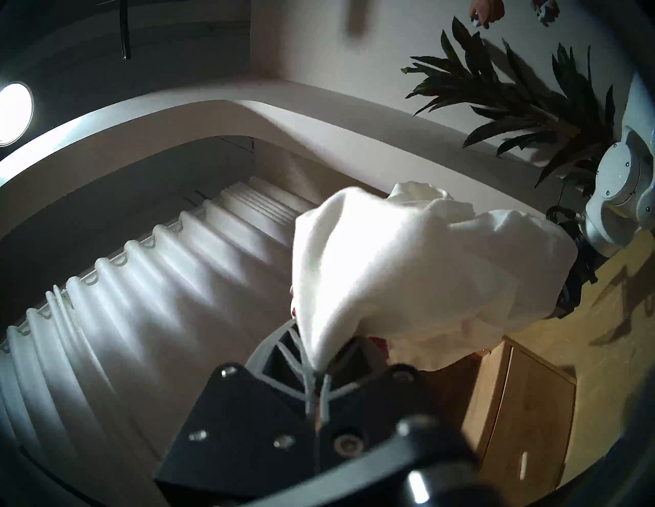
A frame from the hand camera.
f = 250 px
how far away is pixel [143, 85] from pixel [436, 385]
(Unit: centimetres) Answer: 387.7
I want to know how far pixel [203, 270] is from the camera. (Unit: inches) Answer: 61.6
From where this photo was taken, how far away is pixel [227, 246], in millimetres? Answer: 1714
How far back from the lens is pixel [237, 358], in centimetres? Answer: 120.9
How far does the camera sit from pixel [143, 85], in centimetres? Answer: 249.8
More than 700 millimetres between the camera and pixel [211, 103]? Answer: yes
